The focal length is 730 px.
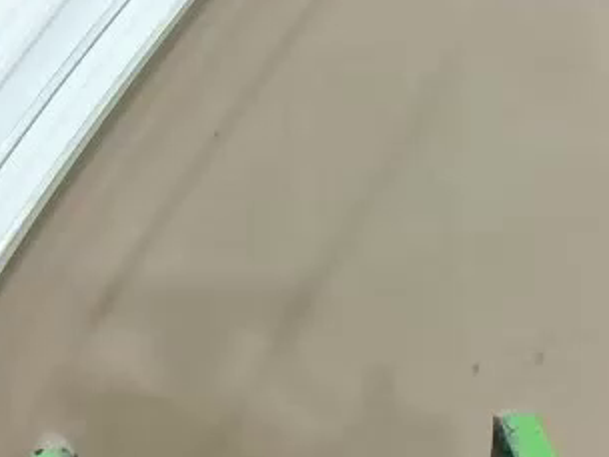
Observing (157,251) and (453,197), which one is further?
(453,197)

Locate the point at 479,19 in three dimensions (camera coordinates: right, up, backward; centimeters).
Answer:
(7.1, 8.6, -28.5)

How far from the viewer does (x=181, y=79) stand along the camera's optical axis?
26.0 centimetres

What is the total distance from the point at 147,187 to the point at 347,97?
8.1 centimetres

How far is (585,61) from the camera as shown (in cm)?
29.0

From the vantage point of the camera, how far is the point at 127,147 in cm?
25.3

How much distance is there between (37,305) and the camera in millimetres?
239

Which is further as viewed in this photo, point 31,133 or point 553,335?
point 553,335

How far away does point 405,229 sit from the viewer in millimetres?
265

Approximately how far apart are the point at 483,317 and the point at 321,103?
100 millimetres

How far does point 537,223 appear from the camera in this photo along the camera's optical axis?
10.79 inches

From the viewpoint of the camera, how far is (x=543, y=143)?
0.919 feet

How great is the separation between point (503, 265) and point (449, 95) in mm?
69

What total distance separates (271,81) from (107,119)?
6.2 cm

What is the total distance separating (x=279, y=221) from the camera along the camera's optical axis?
0.258 meters

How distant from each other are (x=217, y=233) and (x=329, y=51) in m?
0.082

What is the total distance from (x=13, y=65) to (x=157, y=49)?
0.176ft

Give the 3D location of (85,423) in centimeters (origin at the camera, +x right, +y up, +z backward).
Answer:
(-7.6, -6.6, -23.6)

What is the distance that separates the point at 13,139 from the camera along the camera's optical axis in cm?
24.1

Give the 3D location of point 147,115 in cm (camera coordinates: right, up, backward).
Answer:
(-5.7, 4.1, -25.6)
